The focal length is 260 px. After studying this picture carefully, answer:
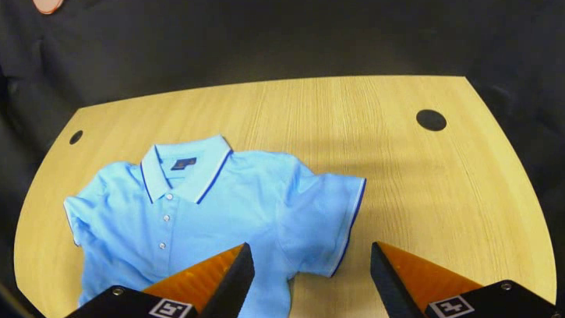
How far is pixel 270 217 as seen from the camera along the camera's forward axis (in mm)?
299

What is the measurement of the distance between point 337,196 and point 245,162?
0.478ft

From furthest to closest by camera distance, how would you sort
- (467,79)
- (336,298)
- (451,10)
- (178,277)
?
1. (467,79)
2. (451,10)
3. (336,298)
4. (178,277)

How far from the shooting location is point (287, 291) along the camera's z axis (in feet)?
0.75

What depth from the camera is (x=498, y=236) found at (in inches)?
7.87

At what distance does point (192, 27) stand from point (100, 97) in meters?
0.39

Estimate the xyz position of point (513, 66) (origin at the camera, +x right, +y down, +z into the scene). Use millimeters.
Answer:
(482, -211, 319)

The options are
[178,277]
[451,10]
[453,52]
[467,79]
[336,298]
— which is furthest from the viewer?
[467,79]

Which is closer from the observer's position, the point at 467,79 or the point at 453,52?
the point at 453,52

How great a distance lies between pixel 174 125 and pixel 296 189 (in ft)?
0.93

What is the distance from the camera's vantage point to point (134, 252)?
0.29 meters

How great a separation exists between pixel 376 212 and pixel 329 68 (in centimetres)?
31.2

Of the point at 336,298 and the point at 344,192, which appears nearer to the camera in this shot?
the point at 336,298

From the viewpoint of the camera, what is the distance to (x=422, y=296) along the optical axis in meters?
0.08

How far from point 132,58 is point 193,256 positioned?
17.75 inches

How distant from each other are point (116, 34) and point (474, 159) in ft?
2.23

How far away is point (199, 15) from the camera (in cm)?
33.8

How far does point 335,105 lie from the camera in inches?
15.84

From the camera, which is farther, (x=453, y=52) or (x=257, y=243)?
(x=453, y=52)

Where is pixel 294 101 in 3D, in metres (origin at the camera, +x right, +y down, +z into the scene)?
(0.021, -0.114, 0.427)

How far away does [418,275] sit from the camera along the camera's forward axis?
96 mm

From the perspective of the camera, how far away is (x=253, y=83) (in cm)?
48.3

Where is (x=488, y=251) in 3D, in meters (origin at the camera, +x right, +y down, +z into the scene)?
(0.228, 0.128, 0.194)
